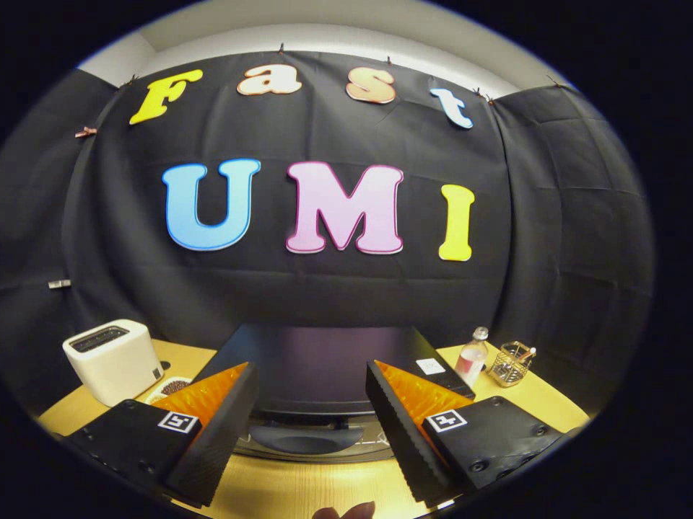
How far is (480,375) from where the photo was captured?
468 millimetres

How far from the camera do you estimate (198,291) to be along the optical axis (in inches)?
25.96

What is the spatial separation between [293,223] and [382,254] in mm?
296

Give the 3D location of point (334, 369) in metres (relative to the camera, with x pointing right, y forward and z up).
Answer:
(-0.011, 0.275, -0.163)

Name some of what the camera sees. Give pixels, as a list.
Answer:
- curved dark handle [305, 437]
- gold wire basket [511, 364]
- black box-shaped toaster oven [320, 367]
- light wooden worktop [291, 490]
- white slot toaster [114, 360]
- clear plastic bottle [472, 357]

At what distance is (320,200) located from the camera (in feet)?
2.286

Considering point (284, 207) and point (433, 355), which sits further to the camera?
point (284, 207)

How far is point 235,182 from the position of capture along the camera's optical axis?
64.9 centimetres

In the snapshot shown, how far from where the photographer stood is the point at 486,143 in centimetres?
80.0

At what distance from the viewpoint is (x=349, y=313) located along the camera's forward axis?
0.746 metres

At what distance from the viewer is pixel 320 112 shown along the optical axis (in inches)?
26.30

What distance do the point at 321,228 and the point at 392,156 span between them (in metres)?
0.378

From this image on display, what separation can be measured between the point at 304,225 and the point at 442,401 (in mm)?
665

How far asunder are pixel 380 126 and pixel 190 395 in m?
0.908

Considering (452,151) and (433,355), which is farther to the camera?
(452,151)

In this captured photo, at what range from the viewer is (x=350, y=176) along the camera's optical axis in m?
0.707

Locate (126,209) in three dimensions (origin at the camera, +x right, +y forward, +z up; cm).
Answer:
(-79.3, 56.8, 23.2)
